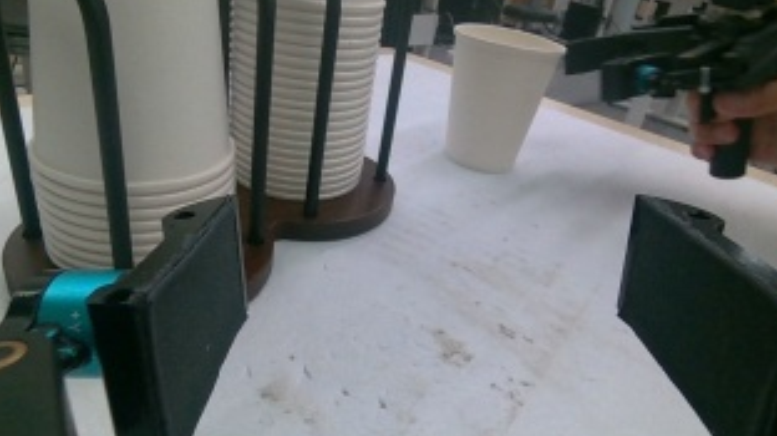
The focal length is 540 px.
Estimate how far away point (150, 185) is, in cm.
18.9
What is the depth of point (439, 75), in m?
0.619
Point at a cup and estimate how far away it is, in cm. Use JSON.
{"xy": [499, 95], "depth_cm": 36.0}
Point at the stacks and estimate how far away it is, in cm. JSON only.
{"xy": [140, 88], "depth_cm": 17.6}
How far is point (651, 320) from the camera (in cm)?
9.8
